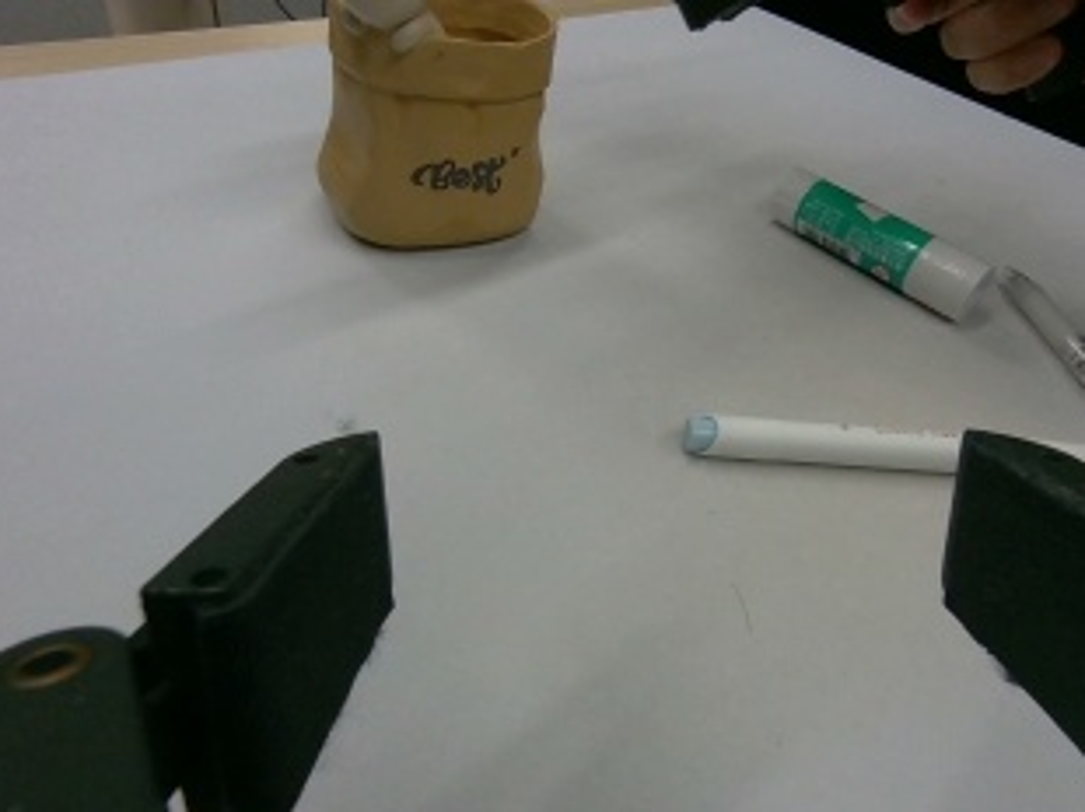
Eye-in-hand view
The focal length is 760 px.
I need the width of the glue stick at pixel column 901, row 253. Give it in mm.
26 mm.
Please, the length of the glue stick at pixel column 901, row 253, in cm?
9.4 cm.
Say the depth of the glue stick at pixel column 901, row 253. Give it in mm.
305 mm.
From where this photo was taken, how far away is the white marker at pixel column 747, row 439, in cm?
22.3 cm.
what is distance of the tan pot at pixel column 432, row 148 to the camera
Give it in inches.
10.0 in.
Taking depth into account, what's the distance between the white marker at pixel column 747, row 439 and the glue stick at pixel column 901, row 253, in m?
0.134 m.
